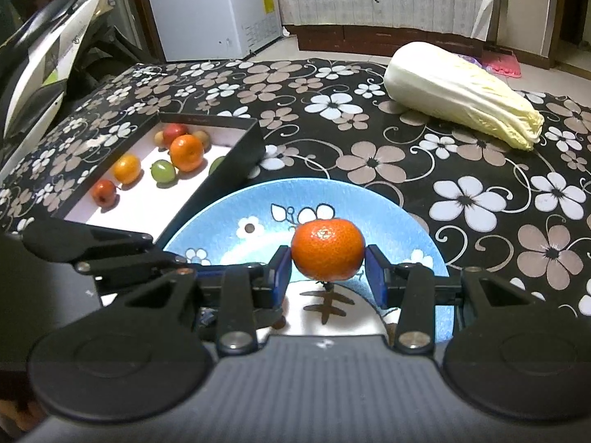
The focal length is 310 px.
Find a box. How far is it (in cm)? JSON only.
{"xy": [166, 196], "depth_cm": 29.1}
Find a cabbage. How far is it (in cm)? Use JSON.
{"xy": [460, 96], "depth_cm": 30.5}
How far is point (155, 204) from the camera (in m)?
0.283
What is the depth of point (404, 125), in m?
0.350
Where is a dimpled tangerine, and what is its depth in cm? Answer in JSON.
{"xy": [327, 249], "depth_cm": 13.2}
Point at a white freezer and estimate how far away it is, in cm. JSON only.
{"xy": [215, 0], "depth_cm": 155.8}
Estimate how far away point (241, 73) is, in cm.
52.5
